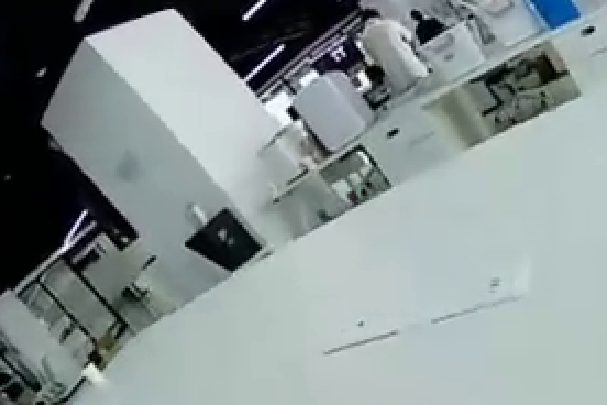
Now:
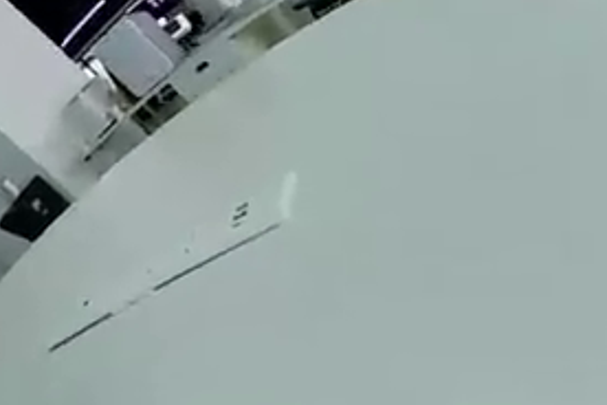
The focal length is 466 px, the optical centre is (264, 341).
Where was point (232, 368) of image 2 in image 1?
[508, 364]
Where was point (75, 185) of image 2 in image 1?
[263, 225]
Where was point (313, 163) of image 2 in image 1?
[542, 257]
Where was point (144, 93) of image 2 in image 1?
[336, 149]
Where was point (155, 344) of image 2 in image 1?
[444, 351]
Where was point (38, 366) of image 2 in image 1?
[311, 362]
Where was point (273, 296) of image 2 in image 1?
[528, 330]
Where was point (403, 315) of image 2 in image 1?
[599, 343]
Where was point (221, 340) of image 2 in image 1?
[497, 350]
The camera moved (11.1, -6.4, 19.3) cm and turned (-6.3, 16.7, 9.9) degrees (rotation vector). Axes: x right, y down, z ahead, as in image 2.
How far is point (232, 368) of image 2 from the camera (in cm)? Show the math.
Match in image 1: (508, 364)
Lens distortion: too large to triangulate
Estimated depth ≈ 22.2 cm
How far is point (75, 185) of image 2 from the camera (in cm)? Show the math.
Match in image 1: (263, 225)
Lens distortion: too large to triangulate
Estimated depth ≈ 249.5 cm
